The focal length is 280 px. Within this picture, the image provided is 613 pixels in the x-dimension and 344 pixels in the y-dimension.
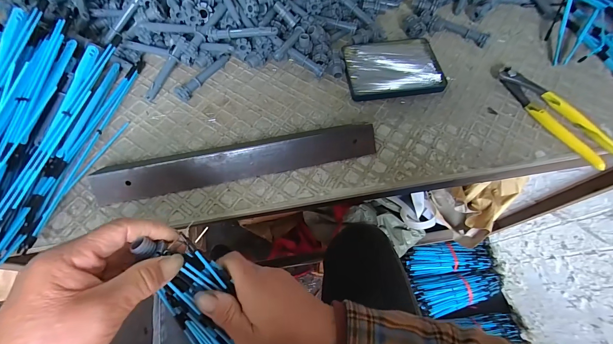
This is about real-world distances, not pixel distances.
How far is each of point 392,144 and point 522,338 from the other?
984 millimetres

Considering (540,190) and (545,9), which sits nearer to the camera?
(545,9)

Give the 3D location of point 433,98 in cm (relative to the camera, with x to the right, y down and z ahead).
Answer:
(17.0, -9.9, 37.4)

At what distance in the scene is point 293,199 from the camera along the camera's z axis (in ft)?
1.031

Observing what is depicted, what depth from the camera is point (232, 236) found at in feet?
3.492

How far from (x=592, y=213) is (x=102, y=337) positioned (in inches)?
36.10

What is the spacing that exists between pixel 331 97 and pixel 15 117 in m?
0.345

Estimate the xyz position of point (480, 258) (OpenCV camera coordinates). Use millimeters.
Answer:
(584, 291, 934)

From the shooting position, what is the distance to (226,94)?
1.238 ft

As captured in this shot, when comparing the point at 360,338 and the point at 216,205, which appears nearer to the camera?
the point at 360,338

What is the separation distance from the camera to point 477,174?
13.04 inches

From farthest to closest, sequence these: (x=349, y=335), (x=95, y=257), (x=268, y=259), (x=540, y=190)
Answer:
1. (x=268, y=259)
2. (x=540, y=190)
3. (x=349, y=335)
4. (x=95, y=257)

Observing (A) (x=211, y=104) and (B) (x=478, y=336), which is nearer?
(B) (x=478, y=336)

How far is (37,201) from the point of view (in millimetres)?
292

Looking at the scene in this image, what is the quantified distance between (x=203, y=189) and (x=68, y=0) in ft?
1.174

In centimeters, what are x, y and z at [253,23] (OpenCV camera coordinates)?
(-7.4, -20.7, 38.7)

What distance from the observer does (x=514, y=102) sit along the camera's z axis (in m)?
0.368

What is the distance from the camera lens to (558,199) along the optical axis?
0.718 metres

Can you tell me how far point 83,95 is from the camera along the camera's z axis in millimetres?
335

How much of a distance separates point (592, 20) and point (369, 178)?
425 mm

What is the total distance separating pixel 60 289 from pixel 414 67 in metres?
0.423

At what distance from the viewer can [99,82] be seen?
351 mm

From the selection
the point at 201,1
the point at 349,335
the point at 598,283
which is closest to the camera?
the point at 349,335
